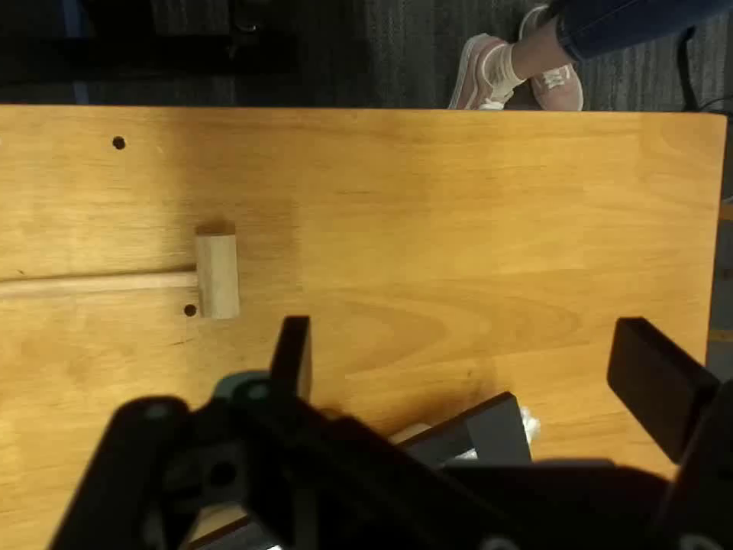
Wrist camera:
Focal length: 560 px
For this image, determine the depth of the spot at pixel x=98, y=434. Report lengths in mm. Roughly 426 mm.
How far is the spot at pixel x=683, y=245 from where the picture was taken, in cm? It's 56.5 cm away.
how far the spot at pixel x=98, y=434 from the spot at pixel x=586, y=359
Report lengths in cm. Around 44.1 cm.
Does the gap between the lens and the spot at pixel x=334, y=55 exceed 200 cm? no
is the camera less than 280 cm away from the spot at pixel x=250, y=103 yes
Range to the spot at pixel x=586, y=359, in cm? It's 55.1 cm away.
